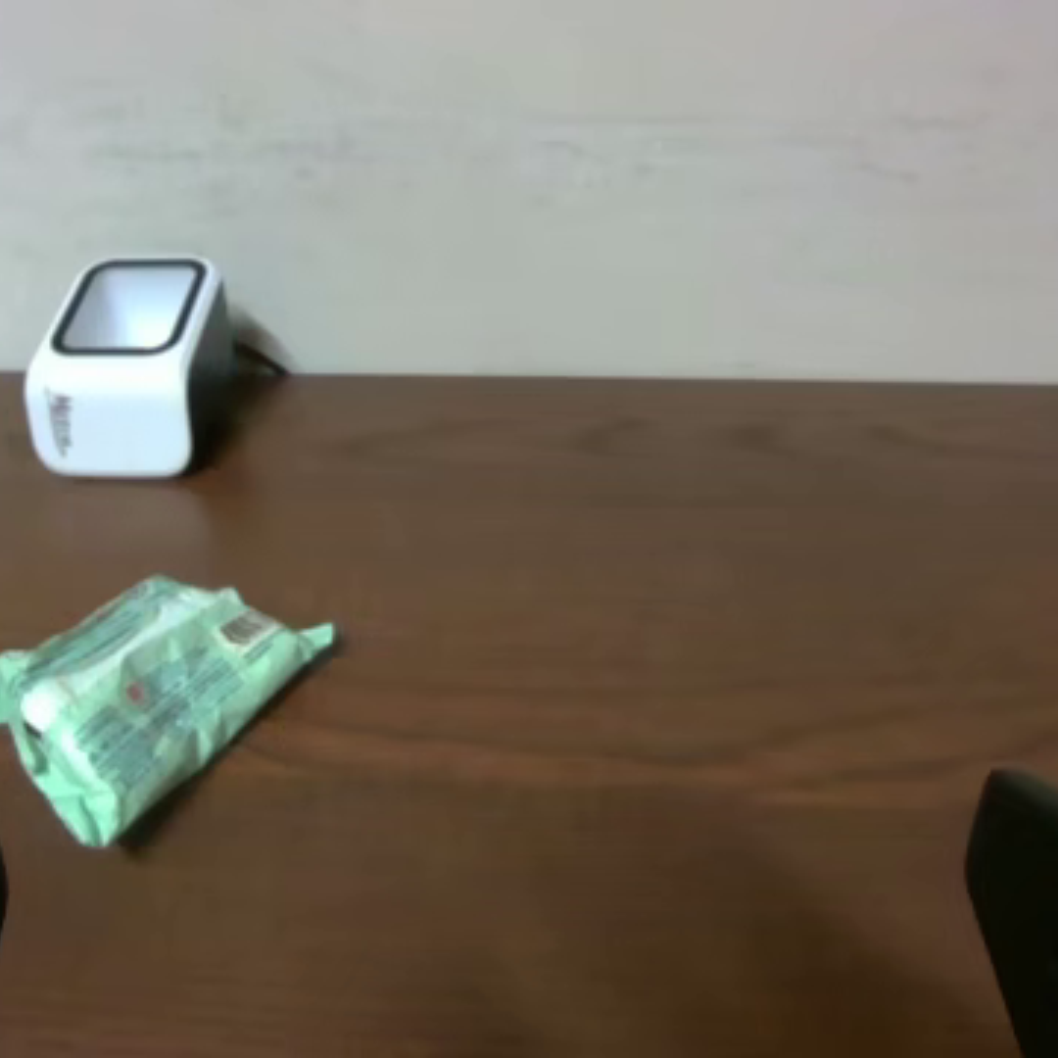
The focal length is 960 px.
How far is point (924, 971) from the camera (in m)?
0.255
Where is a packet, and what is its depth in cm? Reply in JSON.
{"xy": [124, 703], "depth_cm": 30.5}
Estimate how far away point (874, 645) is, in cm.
37.2
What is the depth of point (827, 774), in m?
0.316
